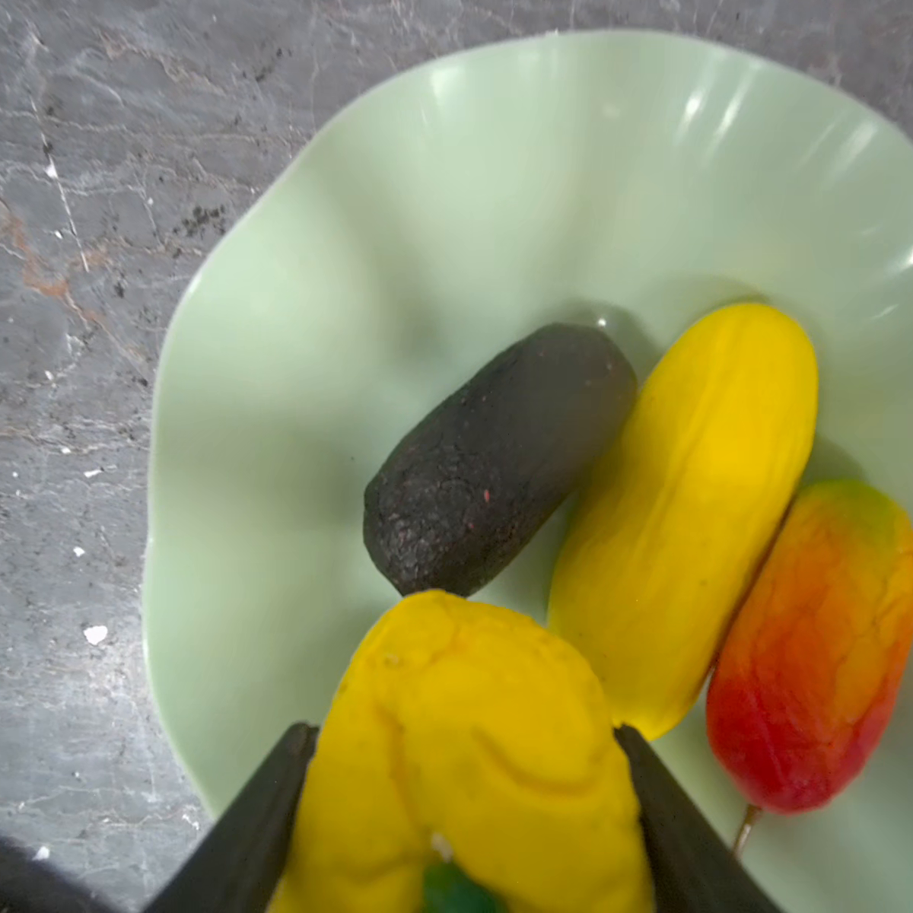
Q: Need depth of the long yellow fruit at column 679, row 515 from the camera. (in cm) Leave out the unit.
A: 13.0
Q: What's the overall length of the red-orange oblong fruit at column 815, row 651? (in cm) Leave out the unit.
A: 7.9
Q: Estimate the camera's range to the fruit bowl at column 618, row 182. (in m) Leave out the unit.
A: 0.140
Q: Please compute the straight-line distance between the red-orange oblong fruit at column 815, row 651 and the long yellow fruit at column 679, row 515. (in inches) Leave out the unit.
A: 1.7
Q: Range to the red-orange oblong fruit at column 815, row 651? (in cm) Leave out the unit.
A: 12.2
